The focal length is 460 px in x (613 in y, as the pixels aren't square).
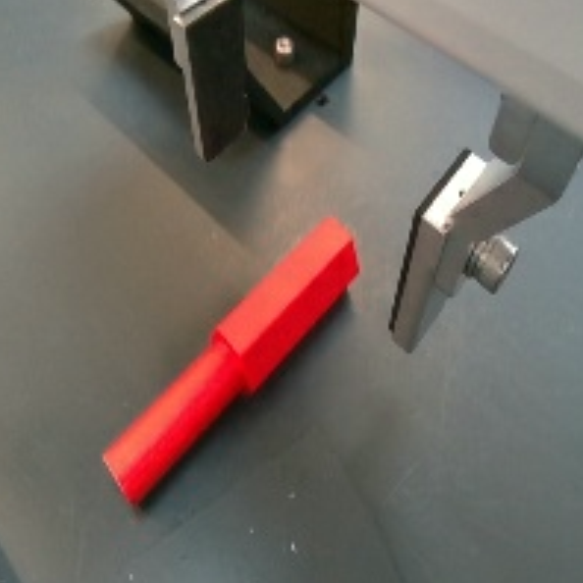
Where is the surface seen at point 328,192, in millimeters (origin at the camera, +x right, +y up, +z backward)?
(16, 33, -208)

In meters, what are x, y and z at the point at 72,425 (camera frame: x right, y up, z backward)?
(-0.075, -0.034, -0.153)

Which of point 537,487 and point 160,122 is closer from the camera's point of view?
point 537,487

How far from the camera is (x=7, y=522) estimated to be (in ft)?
0.453

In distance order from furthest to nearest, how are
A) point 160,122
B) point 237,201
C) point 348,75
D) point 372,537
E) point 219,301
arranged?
1. point 348,75
2. point 160,122
3. point 237,201
4. point 219,301
5. point 372,537

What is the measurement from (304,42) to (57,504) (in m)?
0.205

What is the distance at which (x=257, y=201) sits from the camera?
20.5cm

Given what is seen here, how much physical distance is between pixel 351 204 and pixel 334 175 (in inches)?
0.63

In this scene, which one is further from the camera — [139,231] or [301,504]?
[139,231]

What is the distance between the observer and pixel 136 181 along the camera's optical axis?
0.688 feet

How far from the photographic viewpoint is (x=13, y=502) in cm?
14.1

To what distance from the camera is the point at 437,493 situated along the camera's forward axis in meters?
0.146

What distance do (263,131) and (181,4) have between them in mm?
84

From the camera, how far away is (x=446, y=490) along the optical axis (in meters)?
0.146

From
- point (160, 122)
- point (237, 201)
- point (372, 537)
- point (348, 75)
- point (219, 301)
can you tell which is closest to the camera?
point (372, 537)

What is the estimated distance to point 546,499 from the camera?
146mm

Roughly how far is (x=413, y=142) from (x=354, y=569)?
0.503ft

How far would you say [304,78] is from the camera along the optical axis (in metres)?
0.237

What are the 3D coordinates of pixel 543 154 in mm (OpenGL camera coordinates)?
(47, 19, -86)

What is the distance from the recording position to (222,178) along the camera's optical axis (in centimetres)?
21.1

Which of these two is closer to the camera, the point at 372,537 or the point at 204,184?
the point at 372,537

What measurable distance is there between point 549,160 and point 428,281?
39 millimetres

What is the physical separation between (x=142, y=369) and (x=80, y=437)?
0.087 feet
